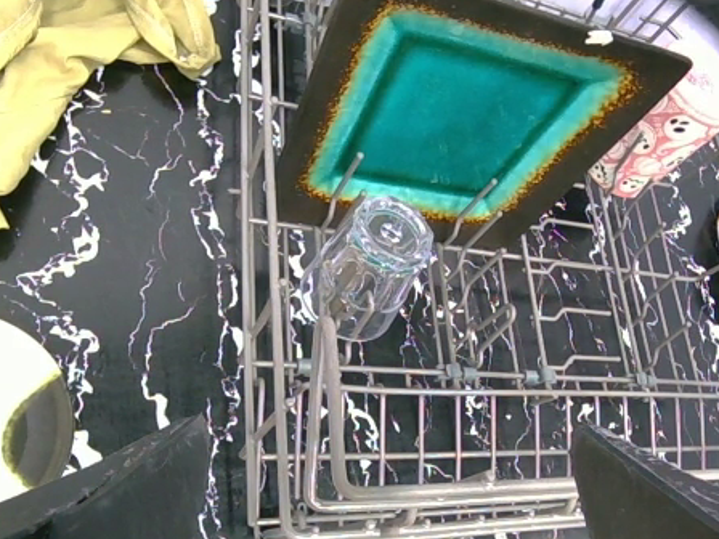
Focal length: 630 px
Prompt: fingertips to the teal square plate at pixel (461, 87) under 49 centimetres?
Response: Yes

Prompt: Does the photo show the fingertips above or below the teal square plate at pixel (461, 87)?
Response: Below

